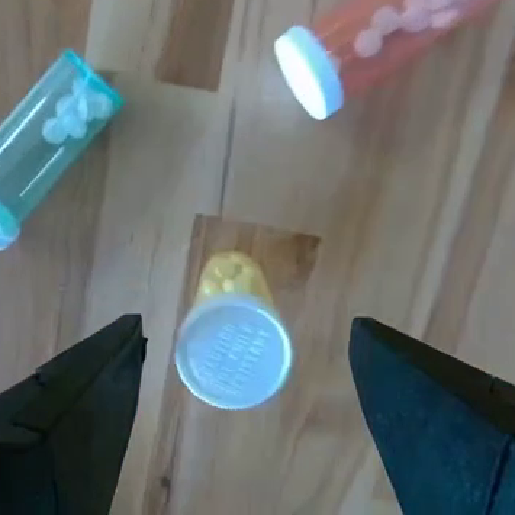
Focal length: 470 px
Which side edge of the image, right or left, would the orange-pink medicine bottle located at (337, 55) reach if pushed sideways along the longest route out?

left

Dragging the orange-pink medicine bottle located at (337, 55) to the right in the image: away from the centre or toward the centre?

away from the centre

